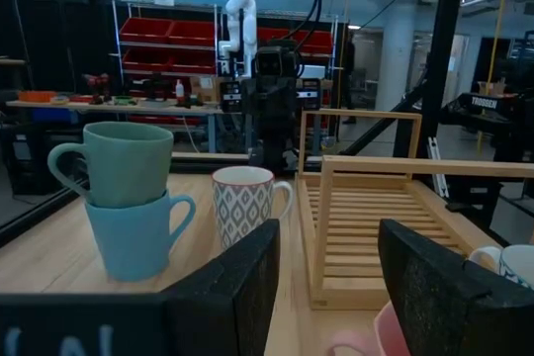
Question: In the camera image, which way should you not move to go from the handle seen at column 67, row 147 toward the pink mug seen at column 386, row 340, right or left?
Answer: Left

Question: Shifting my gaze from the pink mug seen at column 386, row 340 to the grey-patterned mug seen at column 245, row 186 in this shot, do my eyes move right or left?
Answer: Left

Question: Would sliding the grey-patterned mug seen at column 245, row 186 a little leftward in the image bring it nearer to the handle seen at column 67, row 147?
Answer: Yes

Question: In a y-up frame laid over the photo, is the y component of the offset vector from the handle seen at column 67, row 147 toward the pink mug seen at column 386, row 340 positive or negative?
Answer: Negative

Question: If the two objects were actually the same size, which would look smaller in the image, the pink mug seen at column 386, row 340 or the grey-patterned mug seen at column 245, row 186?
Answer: The grey-patterned mug

